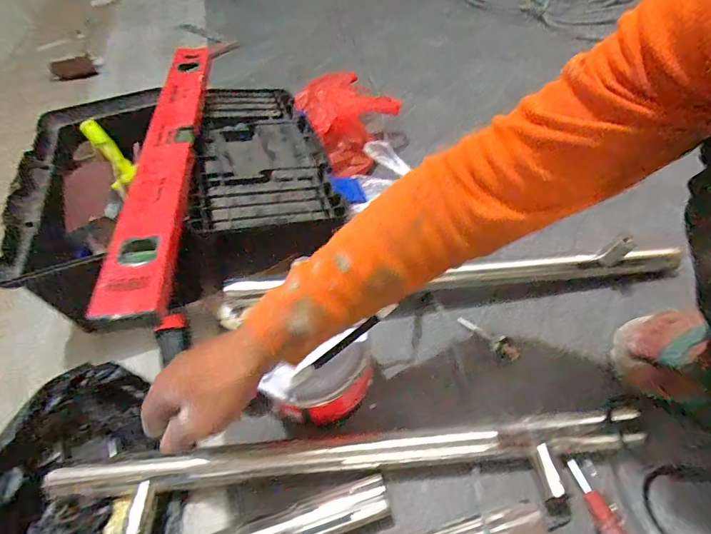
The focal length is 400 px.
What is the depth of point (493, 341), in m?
0.496
